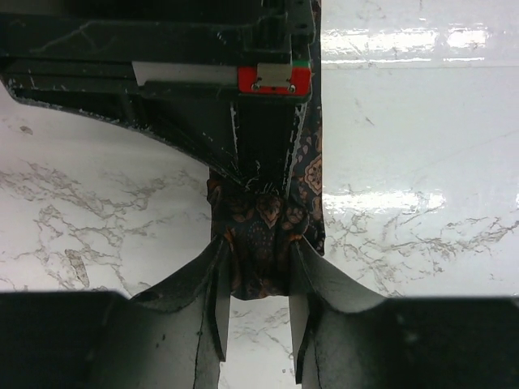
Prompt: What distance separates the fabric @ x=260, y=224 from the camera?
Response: 13.9 cm

